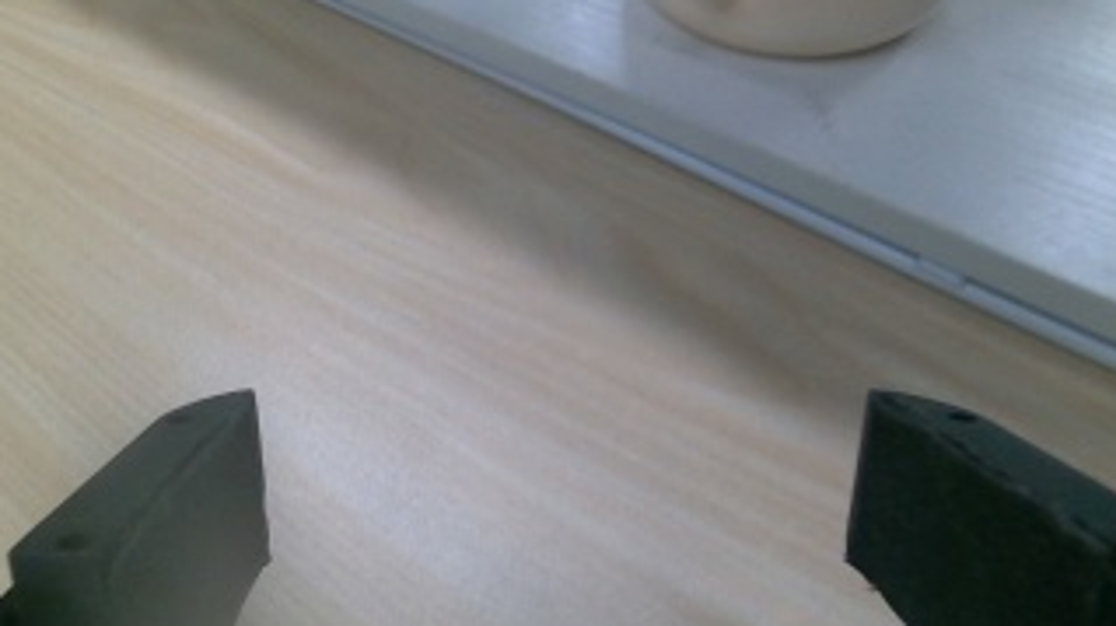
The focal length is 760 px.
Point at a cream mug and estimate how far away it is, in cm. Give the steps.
Pixel: (781, 8)
Endpoints: (659, 10), (932, 10)
Size in the image = 932 - 659 = 273 px
True size ~ 6.5 cm
Distance from the camera = focal length * true size / size in the image = 760 * 6.5 / 273 = 18.1 cm
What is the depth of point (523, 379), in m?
0.16
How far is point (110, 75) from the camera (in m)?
0.23
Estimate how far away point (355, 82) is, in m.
0.22
